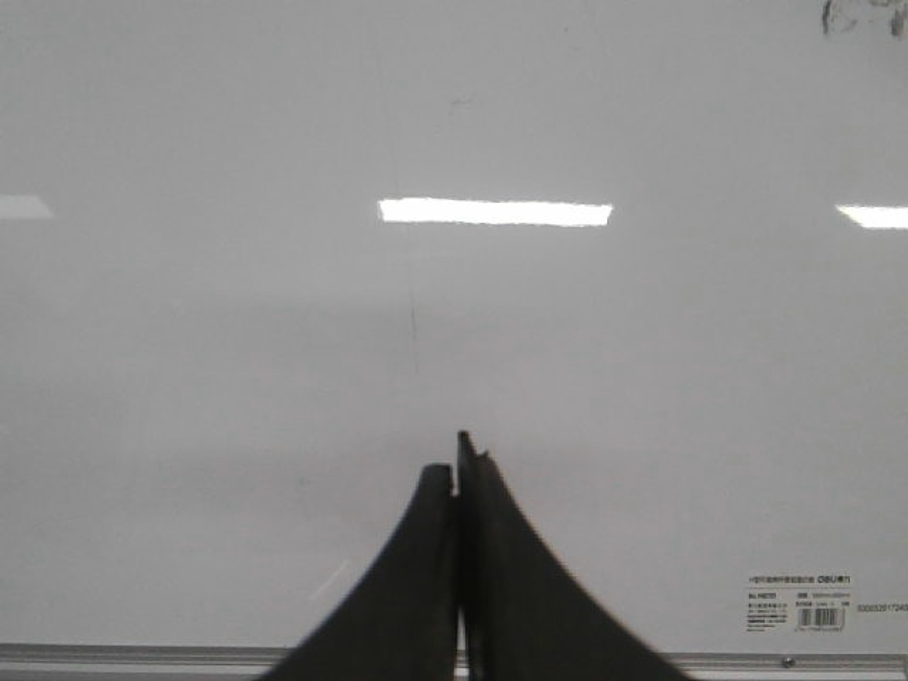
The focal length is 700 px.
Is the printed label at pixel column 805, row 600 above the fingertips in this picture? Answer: No.
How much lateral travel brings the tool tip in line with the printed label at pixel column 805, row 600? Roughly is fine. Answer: It comes to 162 millimeters right.
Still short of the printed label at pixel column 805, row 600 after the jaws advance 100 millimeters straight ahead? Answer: Yes.
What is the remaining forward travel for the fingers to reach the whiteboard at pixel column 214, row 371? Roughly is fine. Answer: That'd be 187 millimeters.
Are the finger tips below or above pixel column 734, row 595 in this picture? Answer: In the picture, the finger tips are above pixel column 734, row 595.
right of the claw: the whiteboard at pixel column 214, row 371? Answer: No.
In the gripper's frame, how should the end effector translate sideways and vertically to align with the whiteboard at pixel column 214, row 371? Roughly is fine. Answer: It's 109 millimeters left and 58 millimeters down in the gripper's frame.
